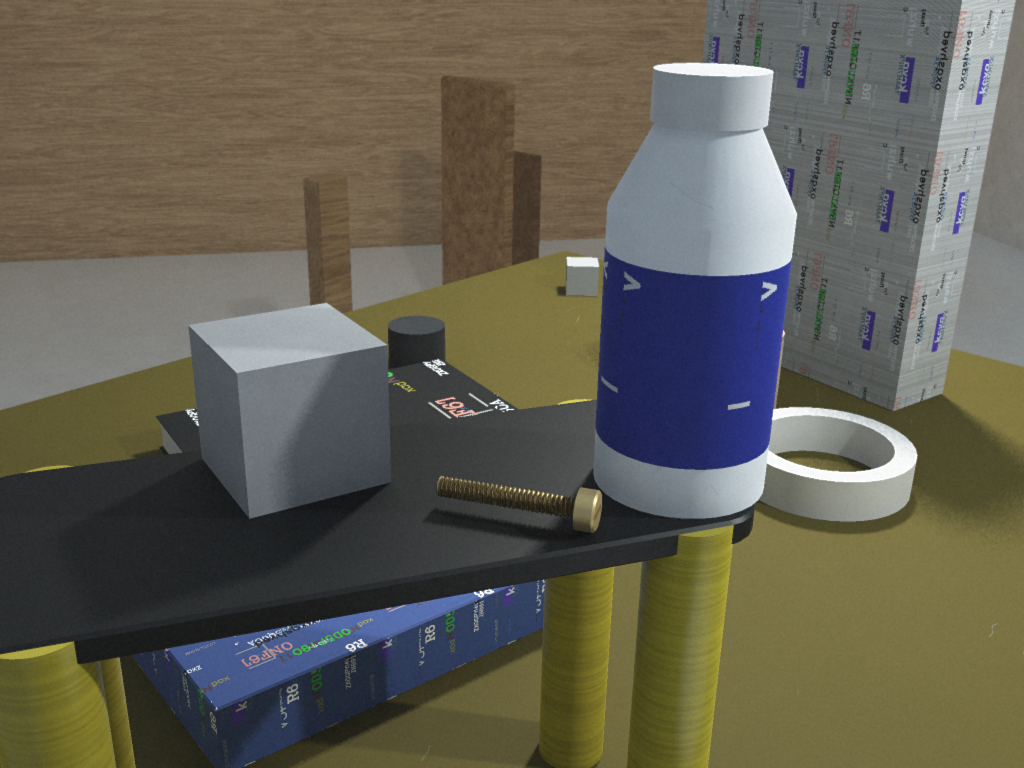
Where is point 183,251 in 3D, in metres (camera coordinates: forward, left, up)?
(3.928, 1.204, 0.486)

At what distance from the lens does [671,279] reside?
269mm

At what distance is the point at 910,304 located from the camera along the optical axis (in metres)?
0.691

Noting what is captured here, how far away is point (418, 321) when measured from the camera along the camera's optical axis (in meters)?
0.778

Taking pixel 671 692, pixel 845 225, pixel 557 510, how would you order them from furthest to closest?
pixel 845 225
pixel 671 692
pixel 557 510

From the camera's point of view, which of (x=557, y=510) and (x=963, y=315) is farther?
(x=963, y=315)

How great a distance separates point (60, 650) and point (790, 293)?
625mm

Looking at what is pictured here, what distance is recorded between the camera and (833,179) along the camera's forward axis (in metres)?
0.720

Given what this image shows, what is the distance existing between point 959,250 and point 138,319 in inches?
115.60

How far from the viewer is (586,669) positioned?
385 mm

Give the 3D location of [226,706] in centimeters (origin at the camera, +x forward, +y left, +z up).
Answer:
(38.6, 10.3, -11.6)

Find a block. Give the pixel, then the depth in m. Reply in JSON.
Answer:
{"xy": [582, 276], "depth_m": 0.937}

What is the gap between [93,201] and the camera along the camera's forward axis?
12.448ft

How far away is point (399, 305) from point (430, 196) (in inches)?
126.55

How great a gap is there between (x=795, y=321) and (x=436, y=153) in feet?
11.030

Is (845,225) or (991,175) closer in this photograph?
(845,225)

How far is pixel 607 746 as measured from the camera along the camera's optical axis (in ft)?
1.360

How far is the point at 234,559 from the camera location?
0.269 m
